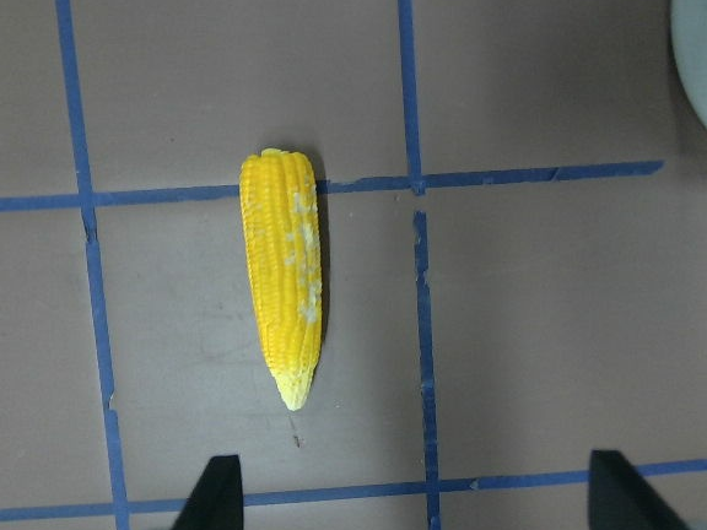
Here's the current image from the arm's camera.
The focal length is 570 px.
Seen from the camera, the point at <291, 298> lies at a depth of 0.382 m.
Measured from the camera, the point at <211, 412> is 0.437 m away.
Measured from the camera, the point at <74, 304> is 0.425 m away.
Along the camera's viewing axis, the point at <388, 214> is 0.420 m out.
